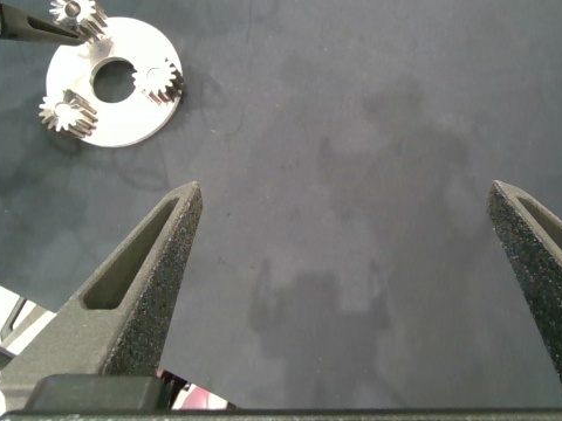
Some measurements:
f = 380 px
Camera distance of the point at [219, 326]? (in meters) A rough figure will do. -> approx. 0.37 meters
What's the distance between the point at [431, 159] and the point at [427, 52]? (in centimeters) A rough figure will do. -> approx. 12 centimeters
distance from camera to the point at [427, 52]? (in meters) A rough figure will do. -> approx. 0.39 meters
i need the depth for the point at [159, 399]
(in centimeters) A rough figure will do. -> approx. 6 centimeters
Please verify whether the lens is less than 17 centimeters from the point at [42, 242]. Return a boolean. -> false
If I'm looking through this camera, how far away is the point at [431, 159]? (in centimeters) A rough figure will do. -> approx. 37 centimeters
